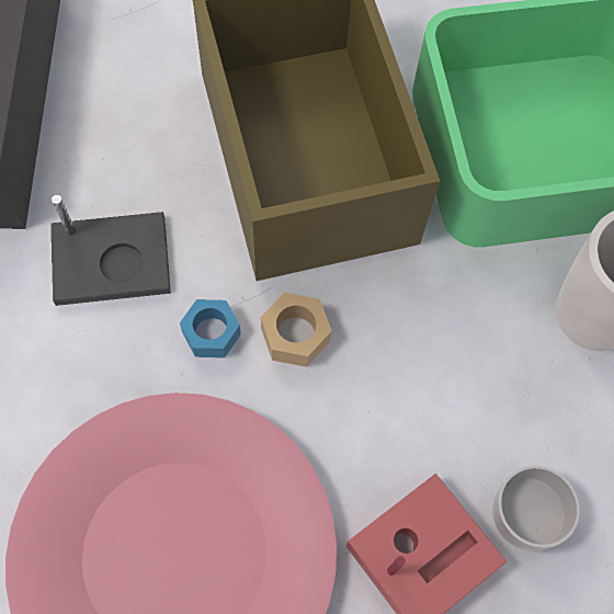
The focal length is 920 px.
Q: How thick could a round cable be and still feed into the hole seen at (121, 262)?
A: 1.1 in
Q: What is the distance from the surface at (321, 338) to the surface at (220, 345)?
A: 2.4 in
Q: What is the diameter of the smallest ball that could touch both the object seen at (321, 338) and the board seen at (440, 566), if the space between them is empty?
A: 3.9 in
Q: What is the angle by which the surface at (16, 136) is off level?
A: 90 deg
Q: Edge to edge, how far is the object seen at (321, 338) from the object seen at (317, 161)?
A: 0.8 in
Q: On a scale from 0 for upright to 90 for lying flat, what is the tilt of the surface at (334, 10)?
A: 0 deg
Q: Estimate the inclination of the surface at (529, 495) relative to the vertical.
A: 90 deg
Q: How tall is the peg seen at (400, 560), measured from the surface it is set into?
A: 1.6 in
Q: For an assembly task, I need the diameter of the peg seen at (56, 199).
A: 0.2 in
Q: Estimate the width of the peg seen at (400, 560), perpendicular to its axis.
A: 0.2 in
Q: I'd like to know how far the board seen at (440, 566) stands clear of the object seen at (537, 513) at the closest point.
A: 0.4 in
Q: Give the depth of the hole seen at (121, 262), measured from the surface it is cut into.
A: 0.2 in
